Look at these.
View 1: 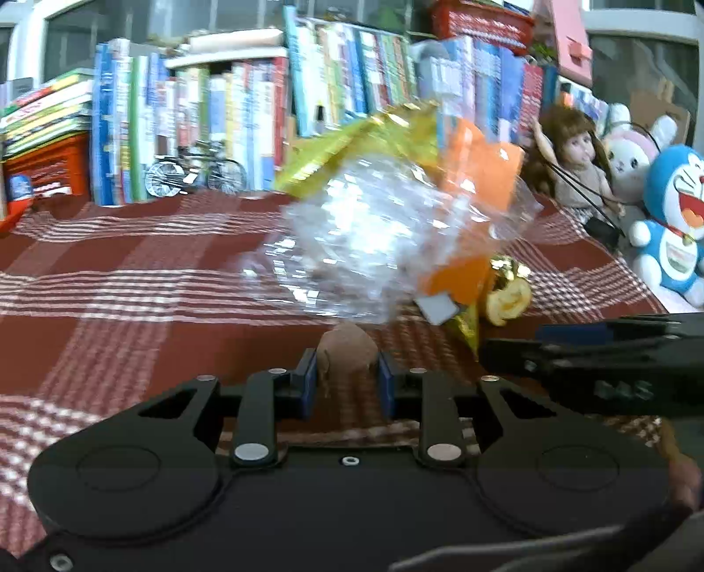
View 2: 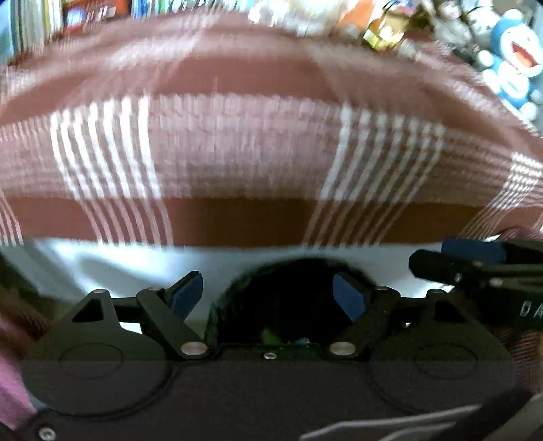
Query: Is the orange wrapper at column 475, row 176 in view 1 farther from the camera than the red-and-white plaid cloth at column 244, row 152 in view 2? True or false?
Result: true
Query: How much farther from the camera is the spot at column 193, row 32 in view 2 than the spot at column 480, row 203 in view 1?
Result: 4.8 centimeters
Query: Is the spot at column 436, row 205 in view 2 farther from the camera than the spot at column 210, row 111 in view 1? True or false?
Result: false
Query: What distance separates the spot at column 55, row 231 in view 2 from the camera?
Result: about 20.4 centimeters
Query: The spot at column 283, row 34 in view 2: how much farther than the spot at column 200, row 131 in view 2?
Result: about 11.1 centimeters
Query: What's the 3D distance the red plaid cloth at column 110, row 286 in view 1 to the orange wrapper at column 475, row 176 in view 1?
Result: about 31.5 centimeters
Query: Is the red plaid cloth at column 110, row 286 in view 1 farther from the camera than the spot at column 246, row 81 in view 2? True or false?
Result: true
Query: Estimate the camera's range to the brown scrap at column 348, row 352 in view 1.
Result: about 14.1 centimeters
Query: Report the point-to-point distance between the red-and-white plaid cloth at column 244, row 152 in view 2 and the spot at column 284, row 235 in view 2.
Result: about 10.1 centimeters
